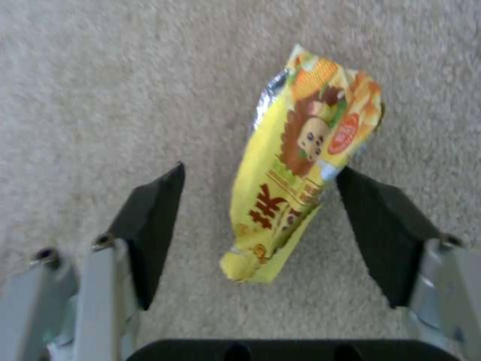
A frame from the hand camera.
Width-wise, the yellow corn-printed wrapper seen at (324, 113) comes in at 4.2 cm.
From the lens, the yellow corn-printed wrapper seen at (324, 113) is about 11.8 cm away.
